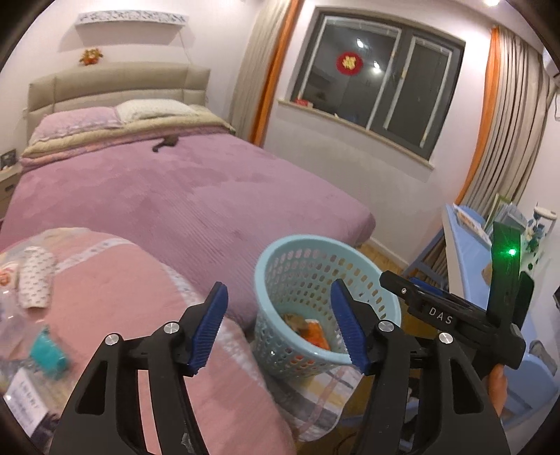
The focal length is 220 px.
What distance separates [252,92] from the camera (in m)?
1.979

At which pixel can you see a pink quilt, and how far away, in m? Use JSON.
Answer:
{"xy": [115, 315], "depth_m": 0.168}

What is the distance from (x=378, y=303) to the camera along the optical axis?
38.7 centimetres

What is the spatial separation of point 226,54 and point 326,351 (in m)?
2.790

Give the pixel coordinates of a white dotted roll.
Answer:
(34, 280)

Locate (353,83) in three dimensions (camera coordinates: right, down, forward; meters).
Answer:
(0.676, -1.364, 1.564)

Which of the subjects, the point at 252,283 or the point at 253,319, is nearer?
the point at 253,319

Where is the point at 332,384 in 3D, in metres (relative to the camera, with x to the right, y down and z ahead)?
(0.128, 0.378, 0.422)

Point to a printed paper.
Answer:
(22,399)

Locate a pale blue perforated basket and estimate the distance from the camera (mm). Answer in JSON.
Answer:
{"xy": [280, 266], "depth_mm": 396}

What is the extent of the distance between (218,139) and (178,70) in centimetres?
99.3

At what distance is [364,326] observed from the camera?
79 mm

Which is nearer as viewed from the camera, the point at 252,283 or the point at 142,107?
the point at 252,283

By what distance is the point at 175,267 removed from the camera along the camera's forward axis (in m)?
0.479

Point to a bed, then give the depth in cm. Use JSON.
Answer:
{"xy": [181, 189], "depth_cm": 76.9}

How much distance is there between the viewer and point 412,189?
149.4 centimetres

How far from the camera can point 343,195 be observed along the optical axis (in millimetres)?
1198

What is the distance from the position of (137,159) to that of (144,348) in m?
1.168

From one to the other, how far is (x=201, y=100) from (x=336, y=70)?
140.3 centimetres

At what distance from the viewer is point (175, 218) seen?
0.625 metres

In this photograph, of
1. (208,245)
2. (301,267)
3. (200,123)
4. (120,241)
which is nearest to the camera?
(120,241)

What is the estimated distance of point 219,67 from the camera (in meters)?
1.868

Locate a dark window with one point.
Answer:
[378,88]
